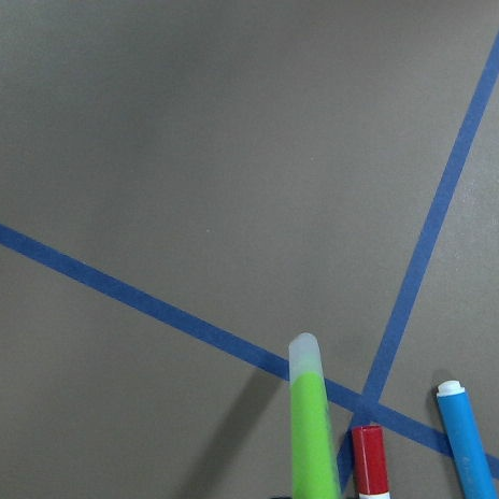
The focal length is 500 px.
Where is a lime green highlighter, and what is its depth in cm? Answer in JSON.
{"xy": [316, 497], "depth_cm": 14.7}
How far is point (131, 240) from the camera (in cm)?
27.8
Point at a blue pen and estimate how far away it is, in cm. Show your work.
Position in the image: (453, 398)
Opposite edges: (453, 454), (482, 446)
Apparent span = sqrt((482 - 453)**2 + (454 - 446)**2) = 30 px
Physical span ~ 1.5 cm
Distance from the camera = focal length * physical span / apparent span = 500 * 1.5 / 30 = 25.0 cm
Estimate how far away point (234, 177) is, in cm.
29.2
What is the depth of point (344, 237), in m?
0.29
